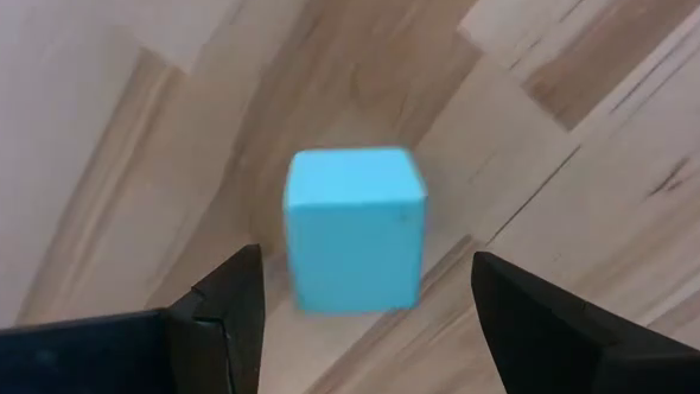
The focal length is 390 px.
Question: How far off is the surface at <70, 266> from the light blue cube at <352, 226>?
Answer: 9.2 cm

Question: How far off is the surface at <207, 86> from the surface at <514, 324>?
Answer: 8.8 cm

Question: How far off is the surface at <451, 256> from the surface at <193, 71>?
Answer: 8.8 cm

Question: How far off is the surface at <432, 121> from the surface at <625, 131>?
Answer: 5.4 cm

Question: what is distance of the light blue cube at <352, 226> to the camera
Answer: 8.0 cm

